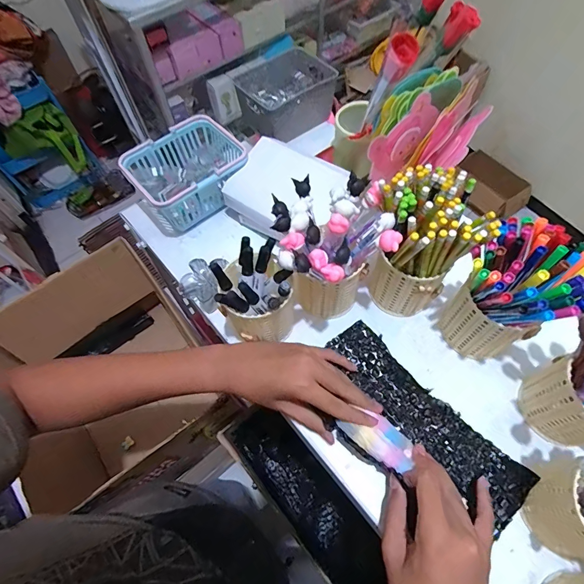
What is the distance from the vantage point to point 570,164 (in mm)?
1533

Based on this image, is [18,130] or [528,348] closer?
[528,348]

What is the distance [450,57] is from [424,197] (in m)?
1.775

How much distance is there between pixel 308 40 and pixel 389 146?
138.7 cm

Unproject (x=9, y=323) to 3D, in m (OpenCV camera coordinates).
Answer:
(-0.551, 0.061, 0.710)

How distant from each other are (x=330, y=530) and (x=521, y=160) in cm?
179.0

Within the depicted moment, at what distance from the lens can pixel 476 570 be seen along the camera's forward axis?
0.294 meters

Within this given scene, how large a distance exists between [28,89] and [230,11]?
0.905 meters

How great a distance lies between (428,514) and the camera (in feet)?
0.998

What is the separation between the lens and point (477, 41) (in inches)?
73.76

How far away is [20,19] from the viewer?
1.336m

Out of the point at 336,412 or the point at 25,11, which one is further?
the point at 25,11

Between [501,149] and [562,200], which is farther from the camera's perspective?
[501,149]

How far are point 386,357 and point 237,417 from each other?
355mm

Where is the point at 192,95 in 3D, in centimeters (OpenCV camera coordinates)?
(-36.4, -71.9, 133.4)

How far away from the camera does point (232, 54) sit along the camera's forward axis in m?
1.284

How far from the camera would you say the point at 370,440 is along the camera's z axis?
382mm

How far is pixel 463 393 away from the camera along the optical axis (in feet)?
1.440

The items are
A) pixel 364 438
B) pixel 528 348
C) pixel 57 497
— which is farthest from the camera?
pixel 57 497

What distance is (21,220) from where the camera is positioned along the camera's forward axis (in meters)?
1.763

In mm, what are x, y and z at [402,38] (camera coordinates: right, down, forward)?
(94, -215, 308)

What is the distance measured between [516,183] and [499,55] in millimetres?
693

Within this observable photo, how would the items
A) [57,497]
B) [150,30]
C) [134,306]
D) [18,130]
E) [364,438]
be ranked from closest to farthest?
[364,438] → [57,497] → [134,306] → [150,30] → [18,130]
